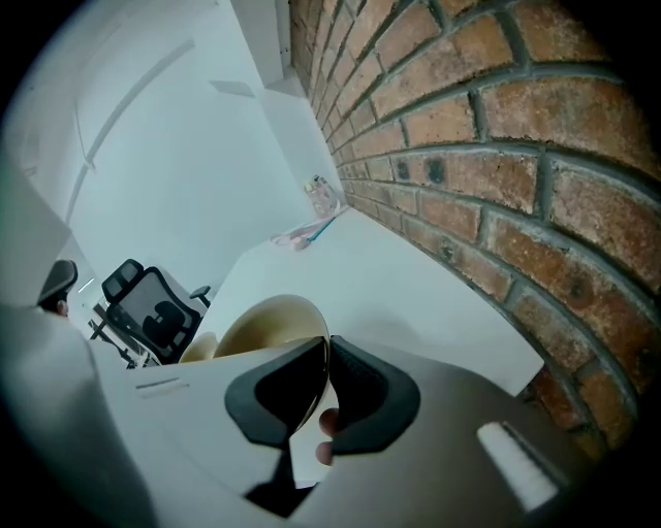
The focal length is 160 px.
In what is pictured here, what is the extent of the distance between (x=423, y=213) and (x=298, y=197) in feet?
2.304

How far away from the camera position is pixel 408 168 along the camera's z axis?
0.214 m

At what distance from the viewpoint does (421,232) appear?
0.259m

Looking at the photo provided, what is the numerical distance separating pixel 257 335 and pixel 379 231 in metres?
0.362

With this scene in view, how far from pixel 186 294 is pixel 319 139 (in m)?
1.465

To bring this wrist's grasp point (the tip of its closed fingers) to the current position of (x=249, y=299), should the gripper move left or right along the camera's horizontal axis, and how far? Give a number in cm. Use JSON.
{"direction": "left", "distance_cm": 19.8}

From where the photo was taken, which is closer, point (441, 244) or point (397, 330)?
point (397, 330)

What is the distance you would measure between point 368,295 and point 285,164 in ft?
2.511

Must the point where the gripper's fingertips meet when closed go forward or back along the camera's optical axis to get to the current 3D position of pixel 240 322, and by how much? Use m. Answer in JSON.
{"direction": "forward", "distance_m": 0.042}

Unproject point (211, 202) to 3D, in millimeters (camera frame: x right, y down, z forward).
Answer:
(-681, -339, 740)

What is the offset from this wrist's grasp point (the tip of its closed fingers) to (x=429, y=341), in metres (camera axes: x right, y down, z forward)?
(0.123, 0.041, 0.044)

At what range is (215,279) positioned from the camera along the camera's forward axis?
991mm

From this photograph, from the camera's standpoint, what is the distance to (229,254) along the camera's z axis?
91.3 centimetres

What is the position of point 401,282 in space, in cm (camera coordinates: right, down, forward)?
(11.7, 3.4, 23.9)

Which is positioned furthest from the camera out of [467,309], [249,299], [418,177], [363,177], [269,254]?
[269,254]

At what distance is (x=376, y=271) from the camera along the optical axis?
0.282 meters

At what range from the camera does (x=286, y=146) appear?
0.590m

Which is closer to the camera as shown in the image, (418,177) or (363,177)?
(418,177)

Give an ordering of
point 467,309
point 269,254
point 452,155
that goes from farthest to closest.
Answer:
point 269,254, point 467,309, point 452,155

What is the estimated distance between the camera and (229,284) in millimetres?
504

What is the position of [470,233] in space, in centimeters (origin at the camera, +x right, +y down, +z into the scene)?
(17.4, -3.4, 15.2)

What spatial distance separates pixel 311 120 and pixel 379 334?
0.811 metres

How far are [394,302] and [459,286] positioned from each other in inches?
3.96

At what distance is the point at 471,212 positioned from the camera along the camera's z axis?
0.138 m

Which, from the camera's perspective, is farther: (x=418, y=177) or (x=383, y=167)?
(x=383, y=167)

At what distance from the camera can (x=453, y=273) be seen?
0.204 m

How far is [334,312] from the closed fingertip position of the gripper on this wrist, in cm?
14.1
